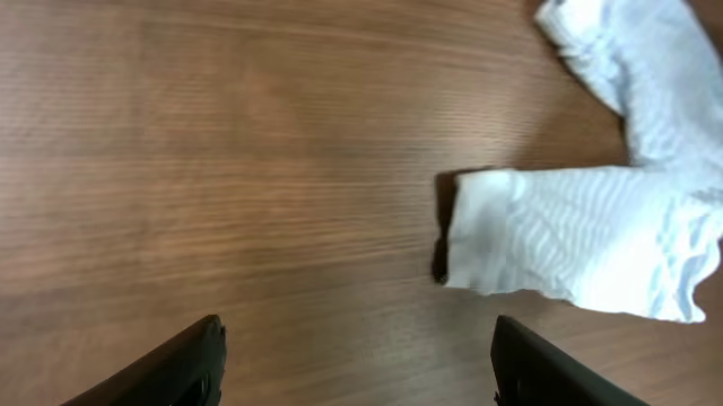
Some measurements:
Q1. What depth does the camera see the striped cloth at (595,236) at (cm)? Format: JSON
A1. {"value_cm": 26.3}

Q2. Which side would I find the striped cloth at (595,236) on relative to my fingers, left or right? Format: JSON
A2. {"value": "right"}

